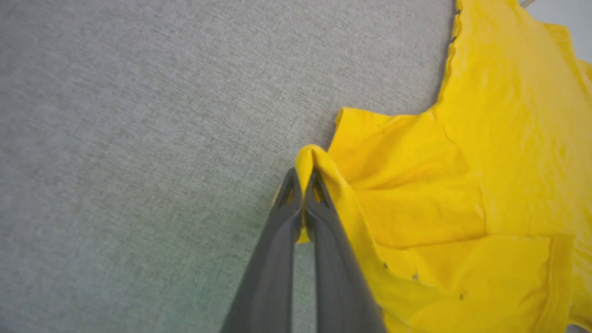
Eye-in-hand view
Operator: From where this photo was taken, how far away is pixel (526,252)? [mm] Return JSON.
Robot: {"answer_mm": 166}
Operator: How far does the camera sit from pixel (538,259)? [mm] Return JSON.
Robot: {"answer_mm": 168}
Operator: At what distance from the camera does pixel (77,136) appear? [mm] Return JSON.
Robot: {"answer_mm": 102}
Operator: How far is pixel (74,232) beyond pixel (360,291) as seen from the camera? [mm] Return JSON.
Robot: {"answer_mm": 45}
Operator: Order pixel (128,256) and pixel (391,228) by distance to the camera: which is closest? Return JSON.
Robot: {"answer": "pixel (128,256)"}
